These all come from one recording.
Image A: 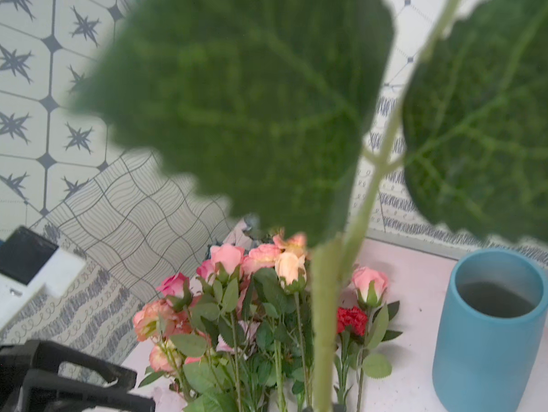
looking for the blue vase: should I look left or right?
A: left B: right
B
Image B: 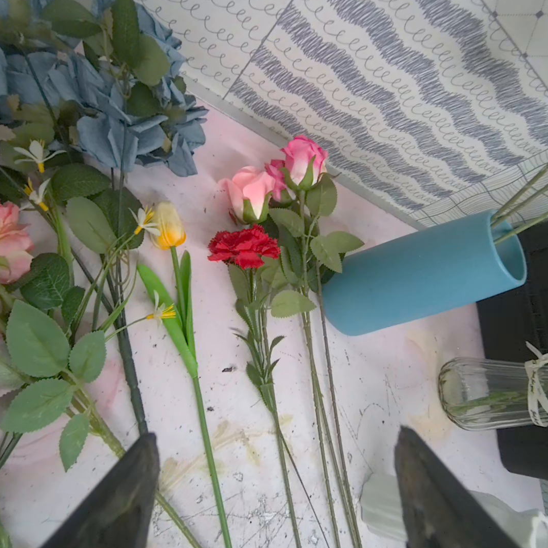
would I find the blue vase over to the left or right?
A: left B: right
B
